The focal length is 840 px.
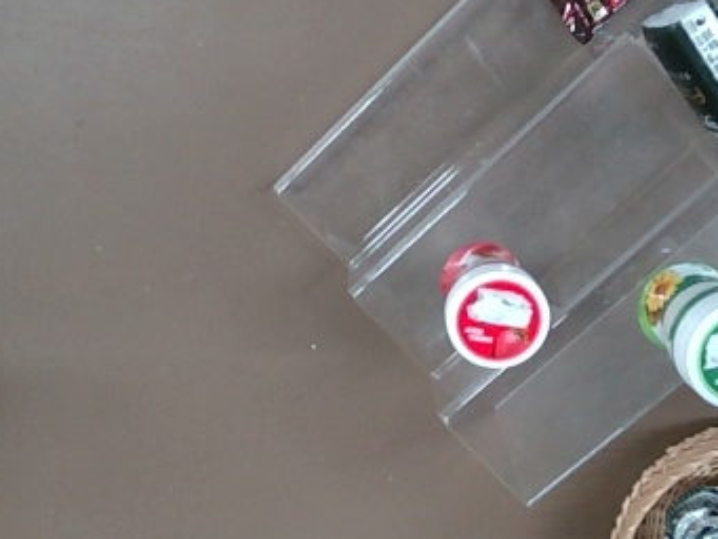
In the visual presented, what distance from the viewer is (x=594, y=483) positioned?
2.050 ft

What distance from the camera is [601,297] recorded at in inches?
22.30

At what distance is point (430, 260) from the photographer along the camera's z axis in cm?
57.2

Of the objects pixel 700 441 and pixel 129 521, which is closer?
pixel 700 441

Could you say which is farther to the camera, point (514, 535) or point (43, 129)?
point (514, 535)

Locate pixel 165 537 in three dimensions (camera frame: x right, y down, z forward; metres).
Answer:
(-0.150, 0.208, 0.648)

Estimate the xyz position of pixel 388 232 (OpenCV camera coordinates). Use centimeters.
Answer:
(2.0, -2.5, 57.8)

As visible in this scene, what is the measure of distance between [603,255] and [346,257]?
0.584 feet

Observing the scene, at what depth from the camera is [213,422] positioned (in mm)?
624

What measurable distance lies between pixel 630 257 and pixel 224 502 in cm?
35.1

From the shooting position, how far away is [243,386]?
615mm

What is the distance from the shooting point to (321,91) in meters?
0.564

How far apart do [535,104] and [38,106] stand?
0.337m

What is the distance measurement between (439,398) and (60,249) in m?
0.291

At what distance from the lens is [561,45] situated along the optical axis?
550 mm

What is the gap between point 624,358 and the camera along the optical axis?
535 millimetres

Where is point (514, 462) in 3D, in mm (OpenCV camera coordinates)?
(107, 132, 570)

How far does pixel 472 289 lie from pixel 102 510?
40.2 cm

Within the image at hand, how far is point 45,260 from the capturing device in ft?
1.970

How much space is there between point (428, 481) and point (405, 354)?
10.1cm
